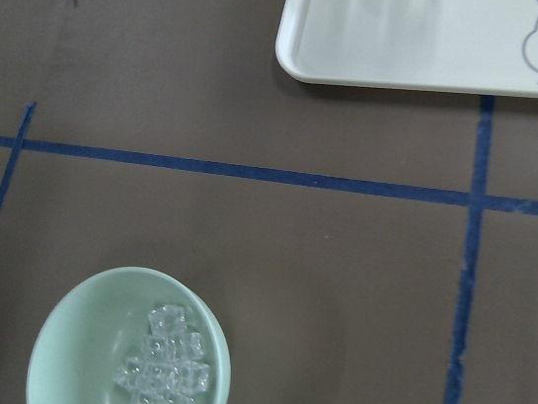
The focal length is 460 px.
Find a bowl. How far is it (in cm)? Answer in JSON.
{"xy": [70, 382], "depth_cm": 31.7}
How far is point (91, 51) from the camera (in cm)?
42.2
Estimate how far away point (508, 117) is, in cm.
31.6
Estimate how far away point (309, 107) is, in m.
0.35
